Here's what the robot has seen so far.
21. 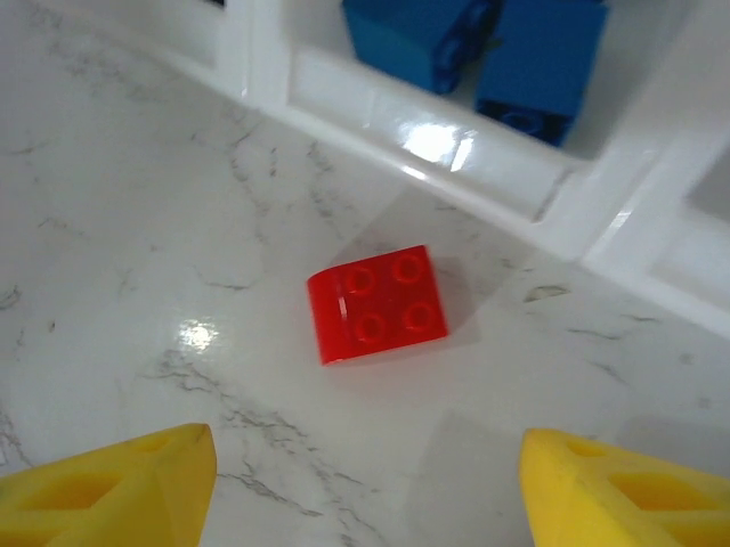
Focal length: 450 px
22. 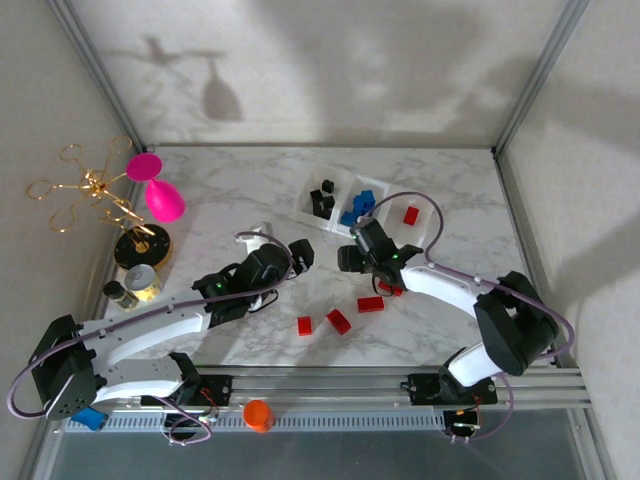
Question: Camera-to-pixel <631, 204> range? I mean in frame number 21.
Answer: 112 mm.

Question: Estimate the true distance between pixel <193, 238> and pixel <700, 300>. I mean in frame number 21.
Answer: 176 mm.

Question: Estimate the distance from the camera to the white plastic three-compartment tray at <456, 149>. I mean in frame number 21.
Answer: 132 mm.

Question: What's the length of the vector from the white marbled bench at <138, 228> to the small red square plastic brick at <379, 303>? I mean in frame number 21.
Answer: 116 mm.

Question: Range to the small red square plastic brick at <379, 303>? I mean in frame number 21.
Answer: 145 mm.

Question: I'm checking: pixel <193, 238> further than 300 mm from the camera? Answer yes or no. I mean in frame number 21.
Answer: No.

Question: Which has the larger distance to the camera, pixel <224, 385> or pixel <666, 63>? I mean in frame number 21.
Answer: Pixel <224, 385>.

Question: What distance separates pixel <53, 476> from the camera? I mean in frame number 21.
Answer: 69 mm.

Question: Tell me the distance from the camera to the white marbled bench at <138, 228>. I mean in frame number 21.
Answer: 192 mm.

